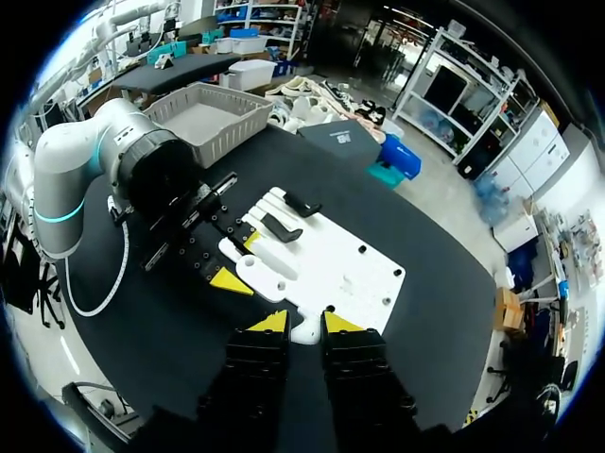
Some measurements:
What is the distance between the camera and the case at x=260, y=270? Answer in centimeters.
16cm

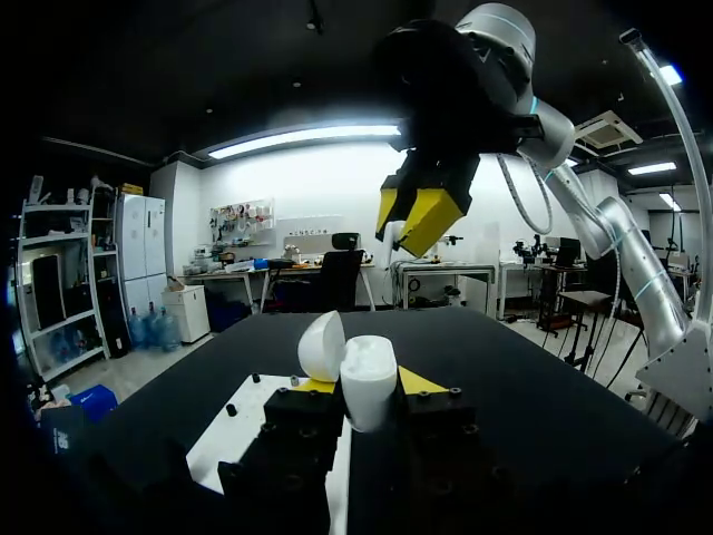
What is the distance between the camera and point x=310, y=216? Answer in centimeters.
299cm

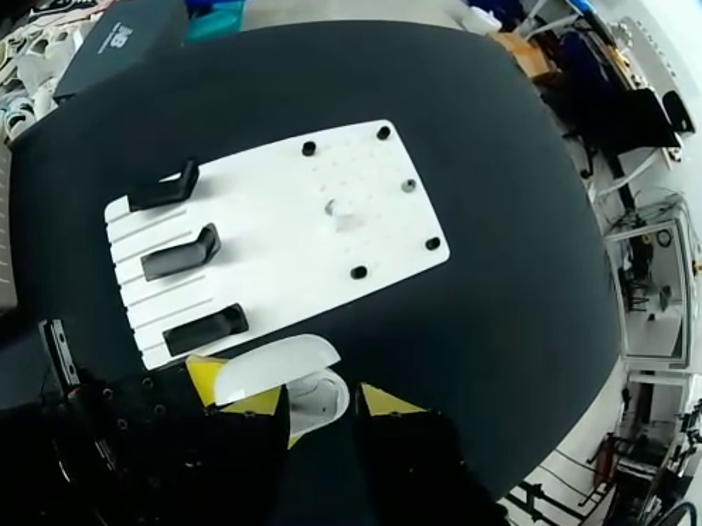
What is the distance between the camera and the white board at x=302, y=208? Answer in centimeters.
25cm

